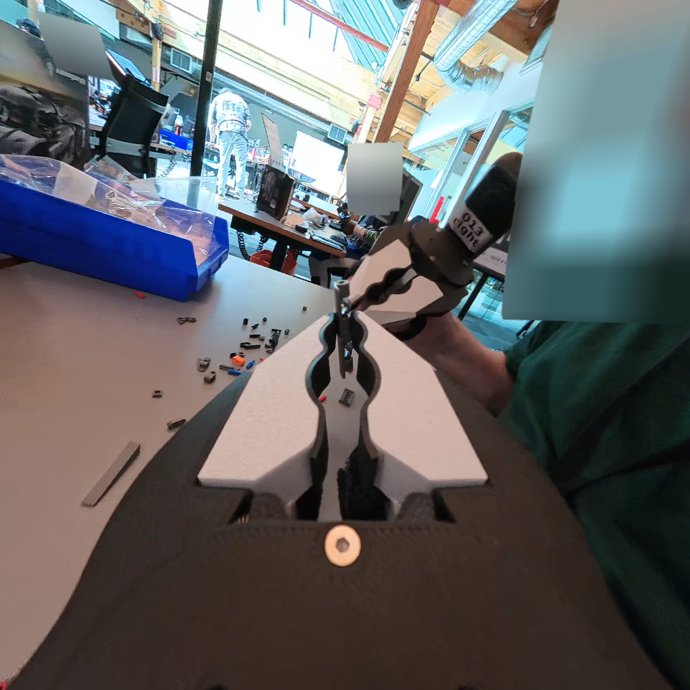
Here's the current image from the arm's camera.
1. Estimate depth: the thin grey lego beam at (342, 304). (Unit: centimeters)
14.0
2. The flat grey beam at (112, 472) is it farther from camera than the blue bin at (112, 239)?
no
3. From the camera, how far is the spot at (266, 5), in centimeters?
475.5
4. Tell me how much more distant the spot at (405, 56) is than the spot at (33, 189). (Unit: centimeters)
281.9
